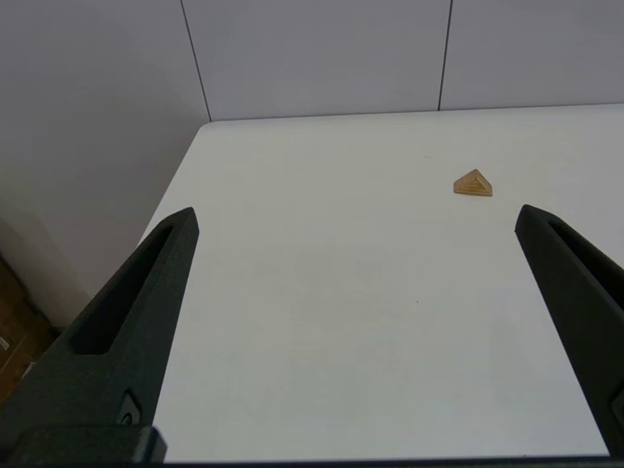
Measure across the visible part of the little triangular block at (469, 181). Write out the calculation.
True span: about 4.1 cm
Endpoints: (456, 181), (489, 183)
Span in pixels = sqrt((489 - 456)^2 + (183 - 181)^2) = 33 px
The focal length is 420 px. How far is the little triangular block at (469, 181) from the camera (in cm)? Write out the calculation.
Distance from the camera = focal length * true span / span in pixels = 420 * 4.1 / 33 = 52.2 cm
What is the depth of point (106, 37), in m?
0.641
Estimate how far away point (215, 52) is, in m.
0.656
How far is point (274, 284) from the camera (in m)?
0.436
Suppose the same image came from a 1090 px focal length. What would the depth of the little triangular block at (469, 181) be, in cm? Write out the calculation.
Distance from the camera = focal length * true span / span in pixels = 1090 * 4.1 / 33 = 135.4 cm
